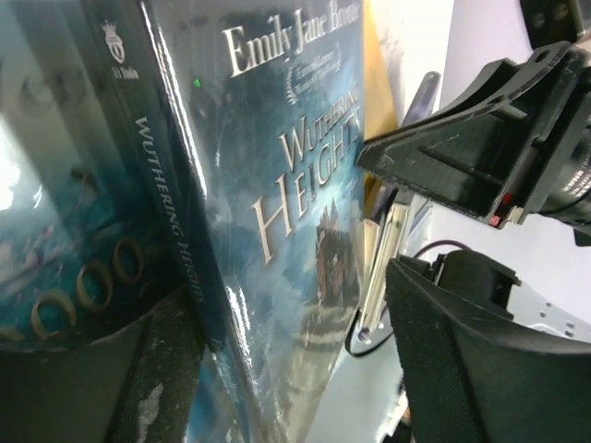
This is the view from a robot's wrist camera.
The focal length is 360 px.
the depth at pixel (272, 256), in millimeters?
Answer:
Its depth is about 124 mm.
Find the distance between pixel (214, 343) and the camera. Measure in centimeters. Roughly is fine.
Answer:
Pixel (214, 343) sits about 12 cm away.
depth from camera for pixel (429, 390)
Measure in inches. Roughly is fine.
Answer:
That's 4 in.
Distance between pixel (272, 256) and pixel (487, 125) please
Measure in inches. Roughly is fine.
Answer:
Roughly 6 in.
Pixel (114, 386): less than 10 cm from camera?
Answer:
yes
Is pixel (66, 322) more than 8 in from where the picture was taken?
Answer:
no
